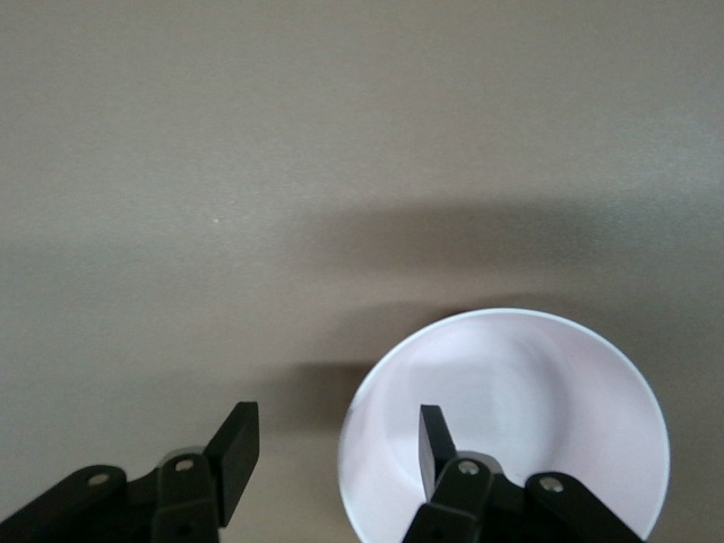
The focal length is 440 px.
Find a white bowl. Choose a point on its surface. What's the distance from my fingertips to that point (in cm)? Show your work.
Where the fingertips would meet: at (338, 442), depth ≈ 16.4 cm
White bowl: at (534, 393), depth ≈ 19.4 cm
Ahead = object depth - fingertip depth = 19.4 - 16.4 = 3.0 cm
Right of the fingertips ≈ 8.5 cm
Down from the fingertips ≈ -1.0 cm
Total distance = √(ahead² + right² + down²) = √(3.0² + 8.5² + (-1.0)²) = 9.1 cm
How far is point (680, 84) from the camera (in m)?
0.184
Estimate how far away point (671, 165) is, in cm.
18.7
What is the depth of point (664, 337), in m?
0.195
